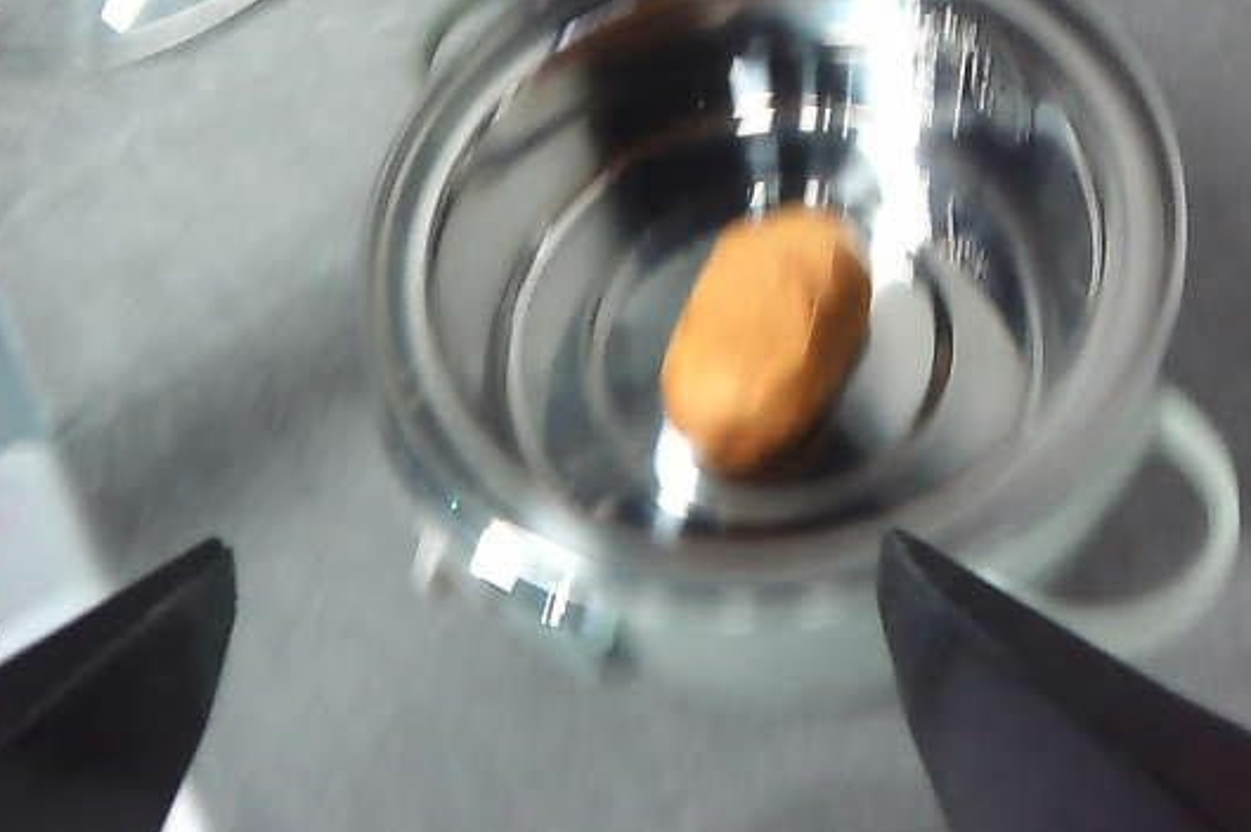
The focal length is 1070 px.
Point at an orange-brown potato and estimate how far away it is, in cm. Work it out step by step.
Pixel: (769, 327)
Opposite edges: (704, 462), (829, 212)
Apparent span = √((829 - 704)² + (462 - 212)²) = 280 px
Real span ≈ 9.2 cm
Depth = focal length · real span / apparent span = 1070 · 9.2 / 280 = 35.2 cm
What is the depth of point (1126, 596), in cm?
36.7
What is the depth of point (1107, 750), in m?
0.082
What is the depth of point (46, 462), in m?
0.511
